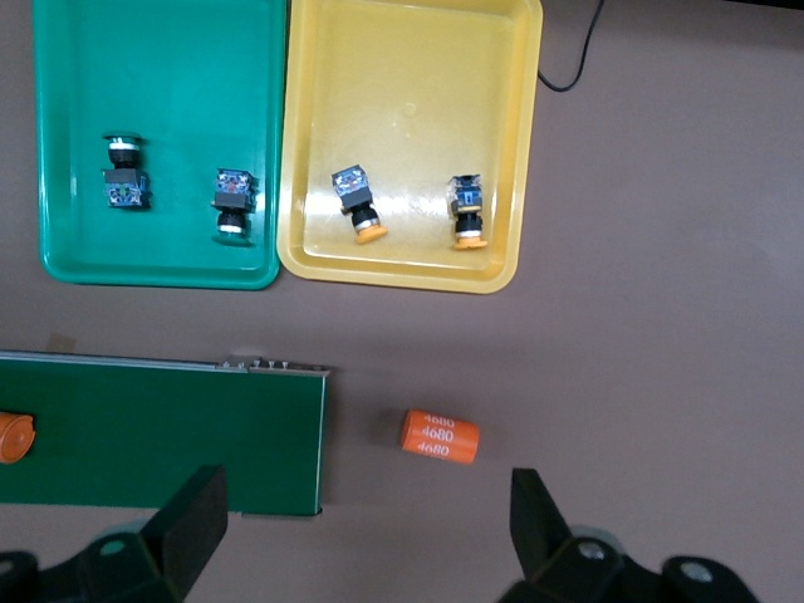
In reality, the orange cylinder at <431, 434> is 0.04 m wide.
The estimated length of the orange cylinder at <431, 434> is 0.08 m.
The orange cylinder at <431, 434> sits 0.54 m from the camera.
